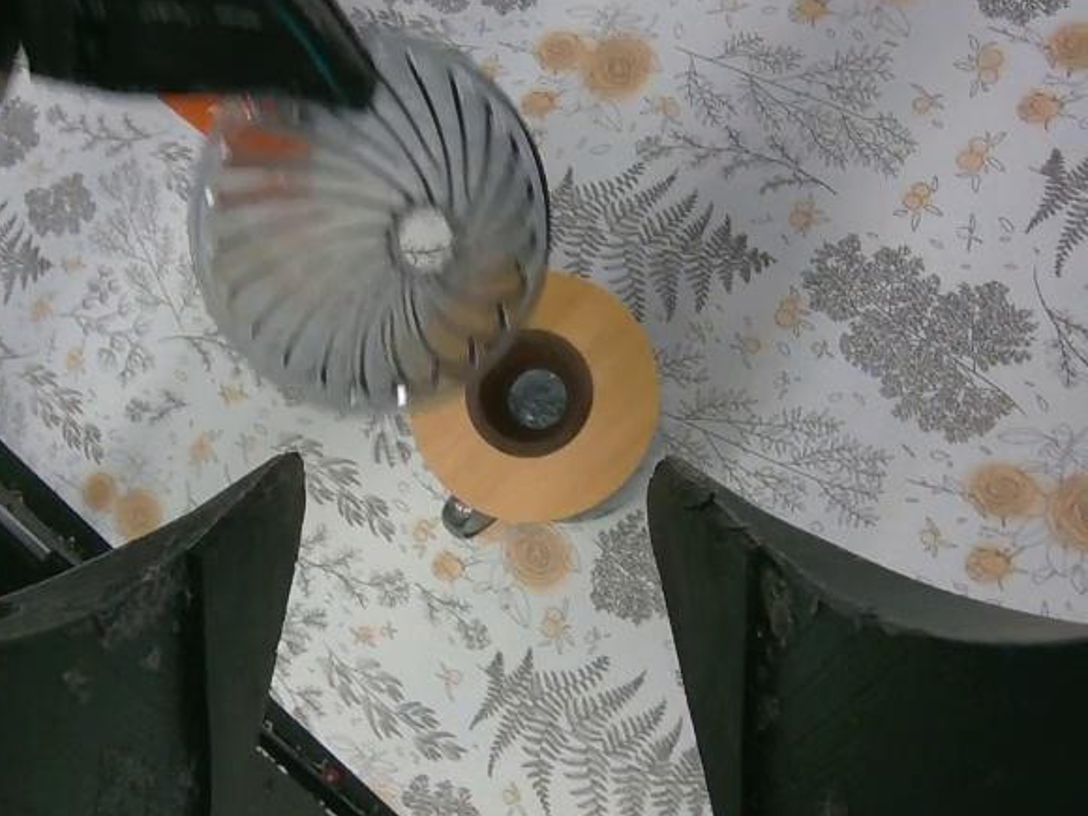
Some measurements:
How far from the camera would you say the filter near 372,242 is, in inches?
9 in

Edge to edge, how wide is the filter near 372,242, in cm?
11 cm

